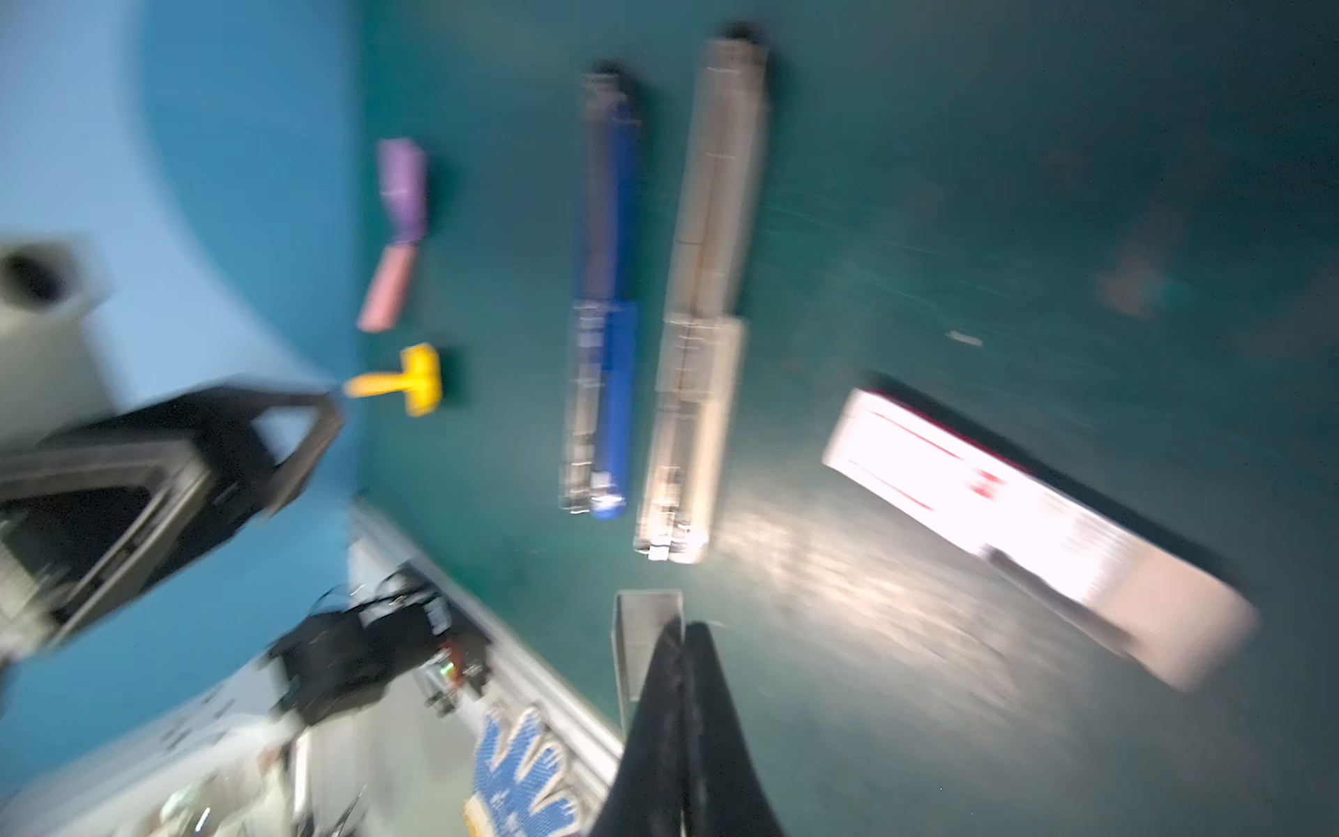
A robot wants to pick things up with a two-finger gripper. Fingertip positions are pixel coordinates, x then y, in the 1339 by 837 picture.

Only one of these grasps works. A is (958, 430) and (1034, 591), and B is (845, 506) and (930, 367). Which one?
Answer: B

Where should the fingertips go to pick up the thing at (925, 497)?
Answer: [[920, 541], [999, 419]]

